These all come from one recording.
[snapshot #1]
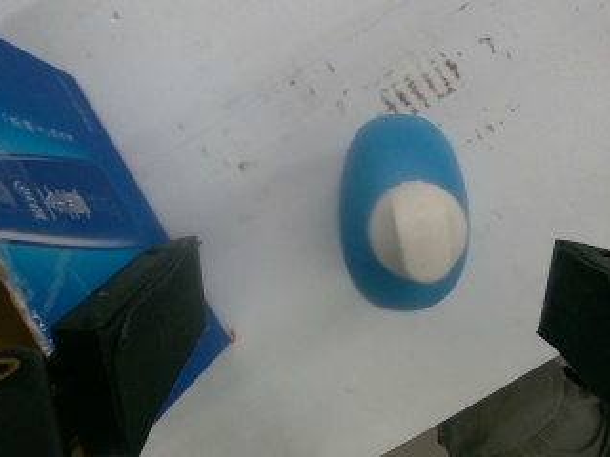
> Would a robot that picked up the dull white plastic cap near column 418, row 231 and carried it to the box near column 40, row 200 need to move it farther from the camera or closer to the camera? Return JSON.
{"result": "farther"}
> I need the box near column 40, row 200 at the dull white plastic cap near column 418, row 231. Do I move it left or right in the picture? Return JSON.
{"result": "right"}
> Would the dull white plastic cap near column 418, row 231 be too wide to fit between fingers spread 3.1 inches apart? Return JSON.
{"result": false}
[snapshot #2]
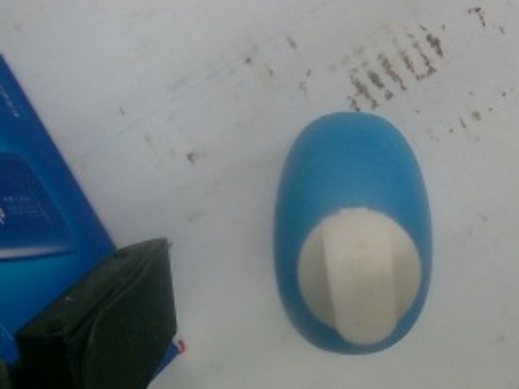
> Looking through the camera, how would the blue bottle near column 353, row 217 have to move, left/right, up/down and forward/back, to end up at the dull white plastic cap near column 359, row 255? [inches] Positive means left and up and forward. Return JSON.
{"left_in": 0.0, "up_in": -0.4, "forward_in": -0.3}
